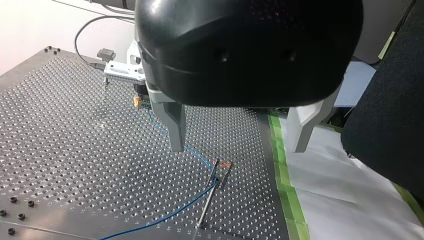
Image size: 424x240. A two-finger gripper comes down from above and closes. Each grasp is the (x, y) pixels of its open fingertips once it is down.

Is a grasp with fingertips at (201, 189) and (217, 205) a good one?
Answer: Yes

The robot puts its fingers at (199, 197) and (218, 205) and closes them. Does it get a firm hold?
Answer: Yes

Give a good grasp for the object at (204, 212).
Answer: [[202, 197], [215, 203]]

